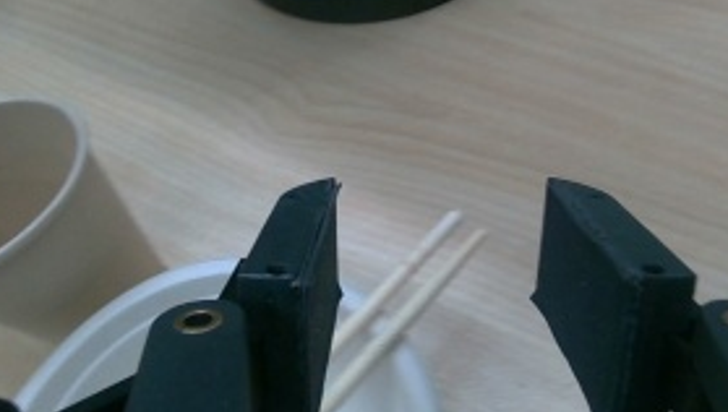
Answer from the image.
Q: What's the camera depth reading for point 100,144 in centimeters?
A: 30.9
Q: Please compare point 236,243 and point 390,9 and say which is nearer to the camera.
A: point 236,243
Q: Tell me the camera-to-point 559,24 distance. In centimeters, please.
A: 30.3
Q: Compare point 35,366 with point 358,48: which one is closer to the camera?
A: point 35,366
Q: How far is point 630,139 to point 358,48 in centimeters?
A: 15.3
